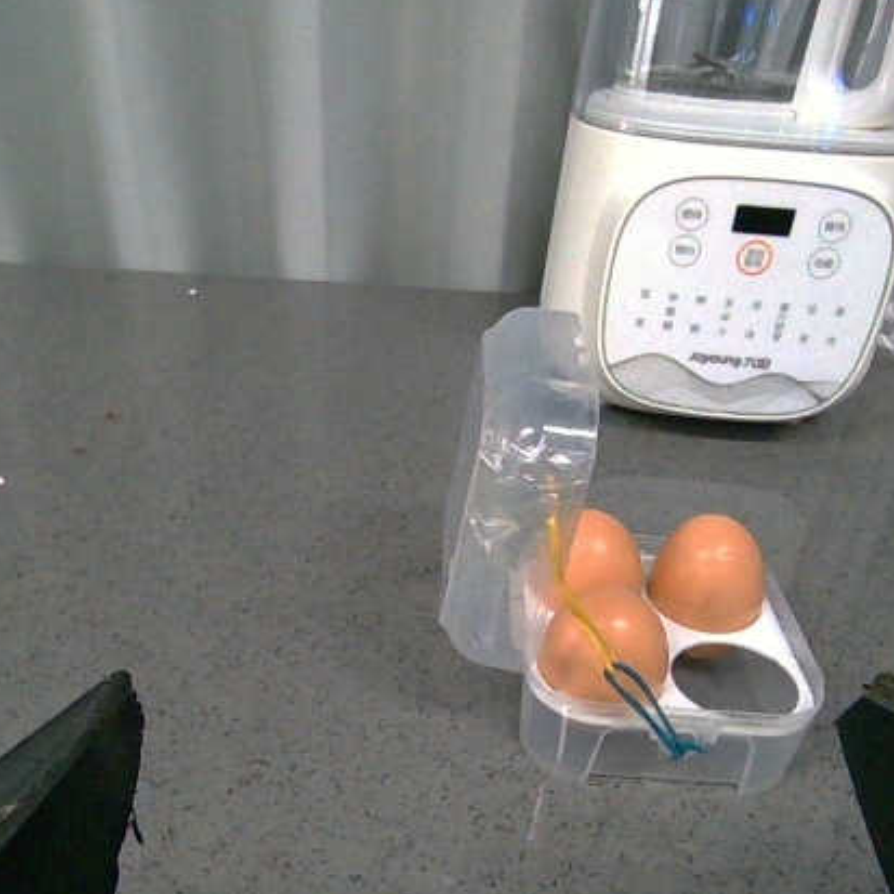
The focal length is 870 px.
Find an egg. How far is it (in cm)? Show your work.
Location: (706, 585)
Endpoints: (657, 557), (766, 588)
Size in pixels = √((766 - 657)² + (588 - 557)²) = 113 px
Actual size ≈ 4.0 cm
Distance from the camera = focal length × actual size / size in pixels = 870 × 4.0 / 113 = 30.8 cm
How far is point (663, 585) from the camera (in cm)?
32.3
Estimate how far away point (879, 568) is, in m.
0.42
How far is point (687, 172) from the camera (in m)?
0.45
